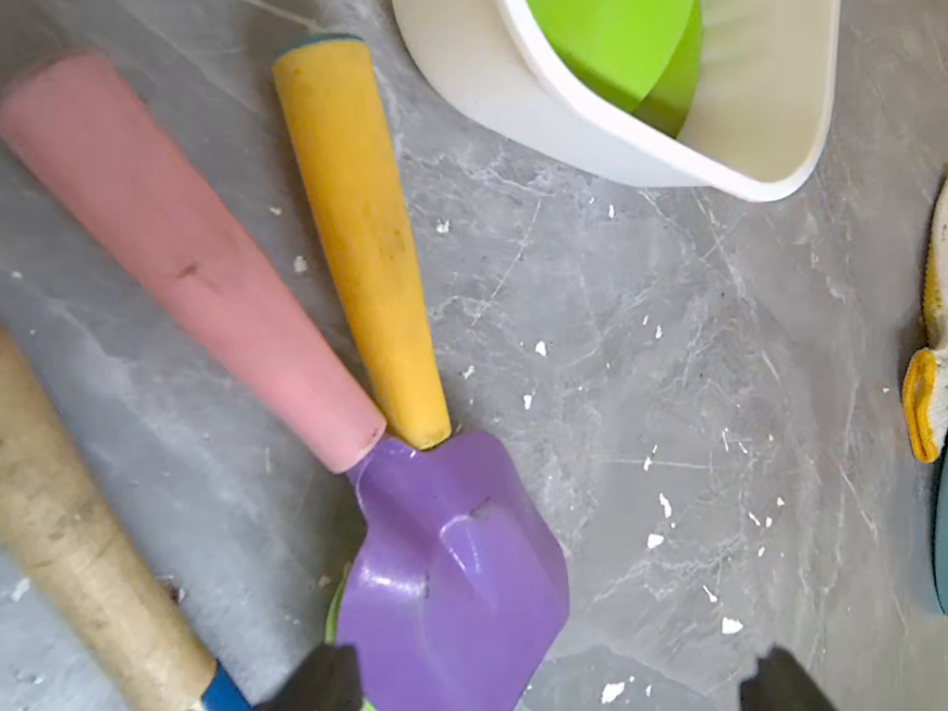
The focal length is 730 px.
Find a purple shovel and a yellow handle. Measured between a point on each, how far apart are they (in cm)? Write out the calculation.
Purple shovel: at (456, 591), depth: about 19.2 cm
Yellow handle: at (325, 74), depth: about 17.9 cm
Offset in the image plane: about 12.8 cm
Depth offset = 19.2 - 17.9 = 1.3 cm
Total distance = sqrt(offset in the image plane^2 + depth offset^2) = sqrt(12.8^2 + 1.3^2) = 12.9 cm
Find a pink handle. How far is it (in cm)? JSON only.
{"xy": [78, 124], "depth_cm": 14.3}
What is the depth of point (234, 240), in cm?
15.9
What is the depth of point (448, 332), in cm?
23.0
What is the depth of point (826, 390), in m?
0.392
